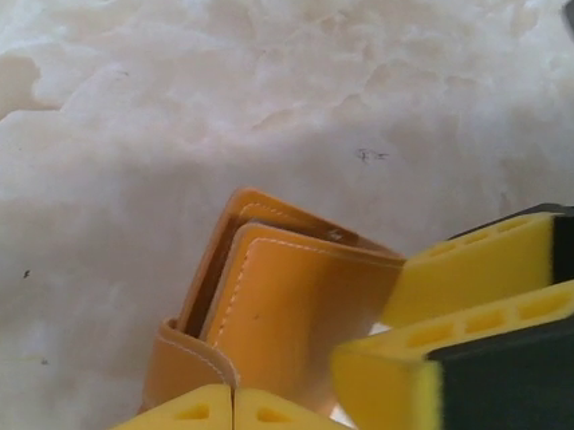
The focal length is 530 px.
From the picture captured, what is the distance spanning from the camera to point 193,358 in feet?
0.364

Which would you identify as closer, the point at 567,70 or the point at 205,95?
the point at 205,95

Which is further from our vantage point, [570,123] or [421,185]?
[570,123]

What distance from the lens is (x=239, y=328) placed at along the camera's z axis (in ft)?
0.423

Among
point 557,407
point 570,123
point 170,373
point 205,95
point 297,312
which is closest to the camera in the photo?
point 557,407

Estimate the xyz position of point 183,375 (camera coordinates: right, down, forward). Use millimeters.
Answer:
(-23, 35, 114)

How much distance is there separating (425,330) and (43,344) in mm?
131

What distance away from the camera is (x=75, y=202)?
0.193m

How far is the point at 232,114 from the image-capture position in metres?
0.227

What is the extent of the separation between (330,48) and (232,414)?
20.9 centimetres

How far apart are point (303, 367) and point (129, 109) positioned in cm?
12.6

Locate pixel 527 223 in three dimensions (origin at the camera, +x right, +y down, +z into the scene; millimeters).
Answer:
(73, 3, 169)

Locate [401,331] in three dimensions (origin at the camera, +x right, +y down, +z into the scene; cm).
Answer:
(2.7, 2.8, 12.8)

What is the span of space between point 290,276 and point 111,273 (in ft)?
0.285

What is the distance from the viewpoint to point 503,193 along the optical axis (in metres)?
0.271

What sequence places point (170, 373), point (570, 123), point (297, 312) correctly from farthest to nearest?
point (570, 123), point (297, 312), point (170, 373)

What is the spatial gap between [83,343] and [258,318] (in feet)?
0.279

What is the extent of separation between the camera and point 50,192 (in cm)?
19.1

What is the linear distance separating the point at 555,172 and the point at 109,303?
23.3cm

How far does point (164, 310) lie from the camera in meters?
0.196

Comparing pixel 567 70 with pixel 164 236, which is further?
pixel 567 70

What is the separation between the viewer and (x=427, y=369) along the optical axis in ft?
0.338

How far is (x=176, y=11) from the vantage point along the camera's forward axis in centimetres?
22.9
